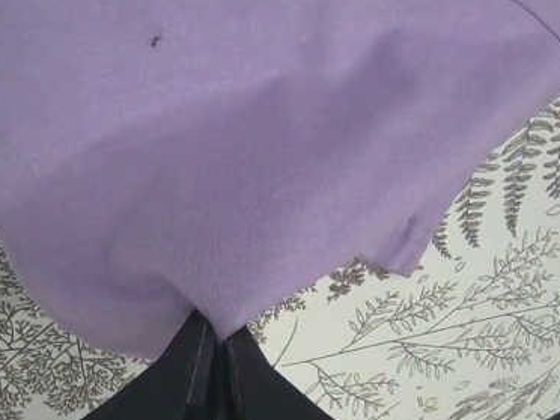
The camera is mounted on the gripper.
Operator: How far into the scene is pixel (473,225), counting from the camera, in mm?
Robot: The camera is 238 mm from pixel (473,225).
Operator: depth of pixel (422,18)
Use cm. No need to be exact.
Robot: Around 19 cm.
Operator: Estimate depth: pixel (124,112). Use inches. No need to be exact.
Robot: The camera is 7 in from pixel (124,112).
